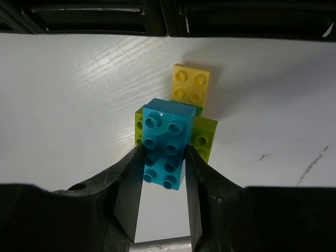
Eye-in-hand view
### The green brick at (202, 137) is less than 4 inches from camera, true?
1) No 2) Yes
1)

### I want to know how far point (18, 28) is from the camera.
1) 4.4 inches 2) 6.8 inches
2)

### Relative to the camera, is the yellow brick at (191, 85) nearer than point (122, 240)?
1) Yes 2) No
2)

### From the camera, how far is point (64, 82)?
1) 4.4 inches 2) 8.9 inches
2)

